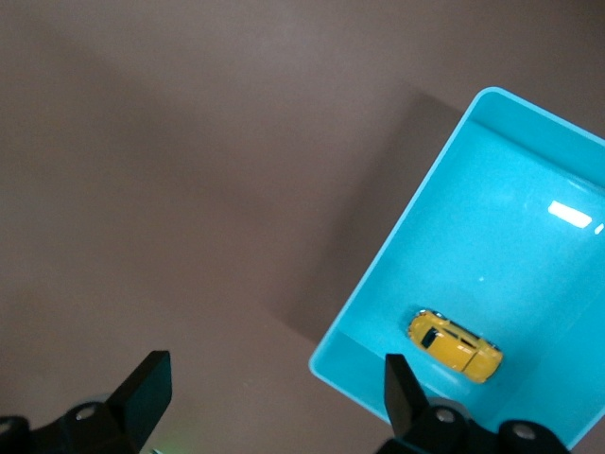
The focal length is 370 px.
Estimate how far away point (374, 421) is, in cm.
47.1
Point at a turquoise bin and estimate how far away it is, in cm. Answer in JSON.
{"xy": [494, 246], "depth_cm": 40.5}
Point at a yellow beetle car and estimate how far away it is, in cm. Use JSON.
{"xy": [436, 335], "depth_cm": 41.2}
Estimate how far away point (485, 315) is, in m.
0.419
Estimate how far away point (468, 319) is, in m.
0.425
